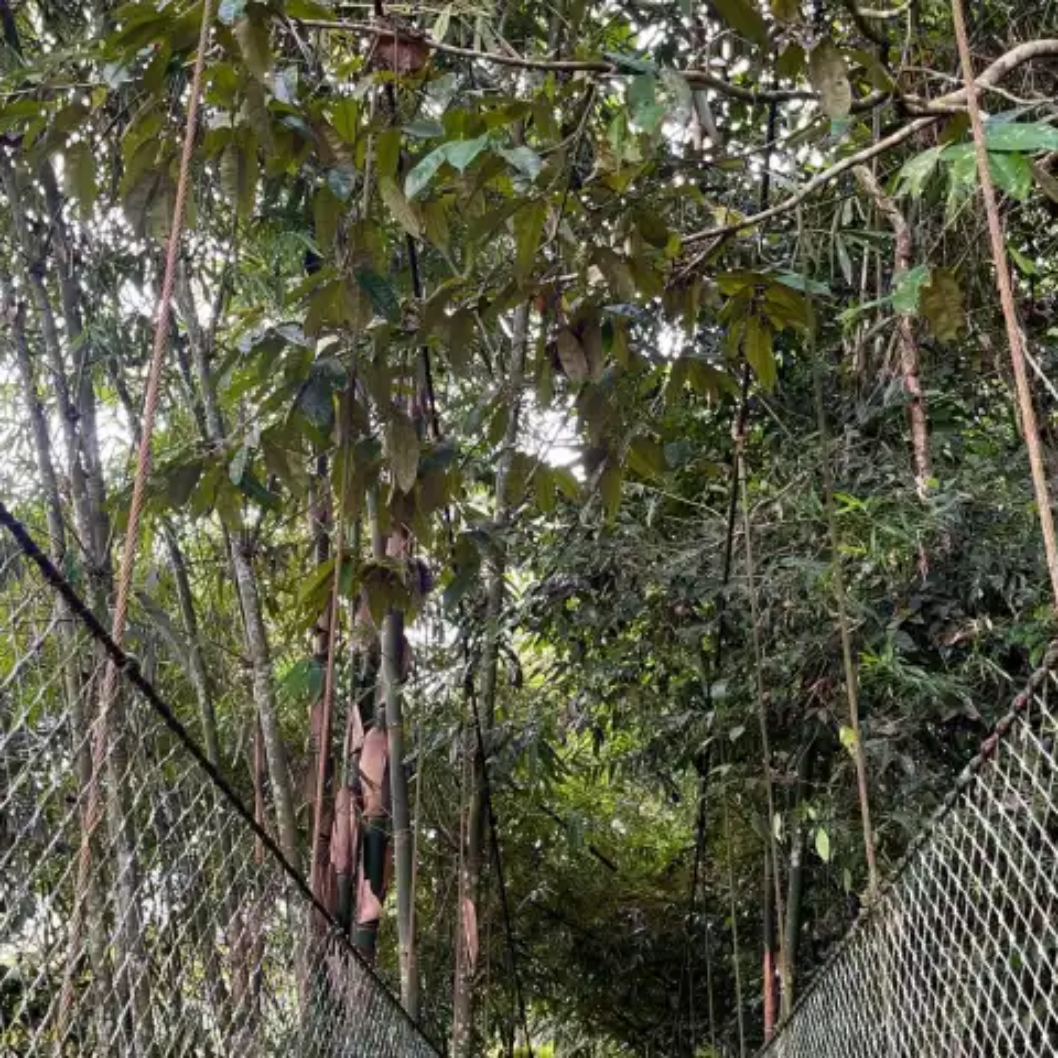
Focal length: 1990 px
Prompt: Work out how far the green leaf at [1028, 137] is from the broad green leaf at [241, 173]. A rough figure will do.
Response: Close to 150 cm.

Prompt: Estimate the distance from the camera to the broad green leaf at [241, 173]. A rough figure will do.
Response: Its depth is about 388 cm.

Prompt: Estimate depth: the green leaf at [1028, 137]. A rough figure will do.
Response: 326 cm or so.

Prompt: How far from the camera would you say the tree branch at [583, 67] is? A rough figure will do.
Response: 383 cm, roughly.

